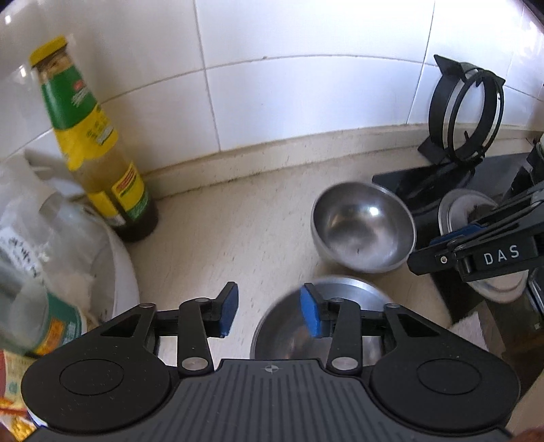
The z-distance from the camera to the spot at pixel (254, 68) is 25.4 centimetres.
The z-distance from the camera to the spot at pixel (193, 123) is 29.0 centimetres.
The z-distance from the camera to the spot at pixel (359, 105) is 33.2 centimetres.
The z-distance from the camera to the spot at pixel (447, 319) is 23.3 centimetres.
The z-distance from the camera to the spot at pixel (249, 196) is 34.7 centimetres.
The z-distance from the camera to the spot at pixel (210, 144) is 32.3 centimetres.
